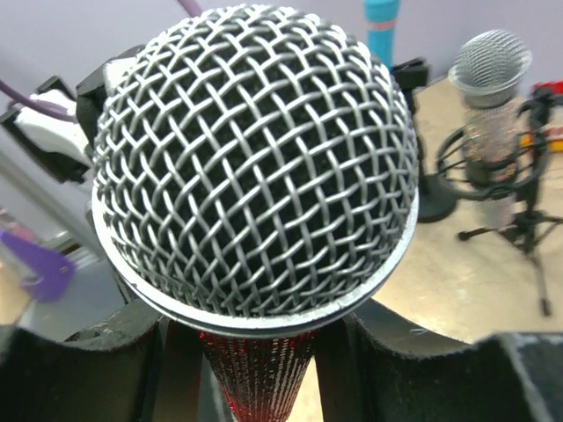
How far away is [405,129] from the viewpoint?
72mm

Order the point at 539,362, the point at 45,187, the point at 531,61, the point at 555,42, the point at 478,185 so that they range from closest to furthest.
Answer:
the point at 539,362 < the point at 478,185 < the point at 555,42 < the point at 531,61 < the point at 45,187

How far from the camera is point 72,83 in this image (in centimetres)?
73.2

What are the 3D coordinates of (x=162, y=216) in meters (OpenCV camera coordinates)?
(-0.020, 0.001, 0.063)

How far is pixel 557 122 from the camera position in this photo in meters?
0.633

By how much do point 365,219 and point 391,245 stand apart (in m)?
0.012

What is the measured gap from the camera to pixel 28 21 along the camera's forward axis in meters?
0.651

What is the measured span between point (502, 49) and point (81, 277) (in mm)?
977

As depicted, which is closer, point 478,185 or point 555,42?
point 478,185

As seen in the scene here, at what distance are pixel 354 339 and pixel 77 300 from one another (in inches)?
37.92

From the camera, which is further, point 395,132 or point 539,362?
point 395,132

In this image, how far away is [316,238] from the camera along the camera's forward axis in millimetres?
63

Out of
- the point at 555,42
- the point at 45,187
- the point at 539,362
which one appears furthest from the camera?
the point at 45,187

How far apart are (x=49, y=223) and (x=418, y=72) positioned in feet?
2.973

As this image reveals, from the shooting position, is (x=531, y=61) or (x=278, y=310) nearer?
(x=278, y=310)

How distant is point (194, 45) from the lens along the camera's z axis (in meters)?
0.064

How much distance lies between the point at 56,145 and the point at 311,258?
482 mm

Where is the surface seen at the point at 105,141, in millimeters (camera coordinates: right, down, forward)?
(-32, -13, 68)

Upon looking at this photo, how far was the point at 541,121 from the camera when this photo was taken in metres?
0.385

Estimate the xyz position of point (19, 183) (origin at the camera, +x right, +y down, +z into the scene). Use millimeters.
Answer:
(-572, -61, 802)

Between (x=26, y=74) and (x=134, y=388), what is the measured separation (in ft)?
2.737

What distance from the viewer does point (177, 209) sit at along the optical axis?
0.203 ft

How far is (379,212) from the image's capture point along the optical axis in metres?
0.068
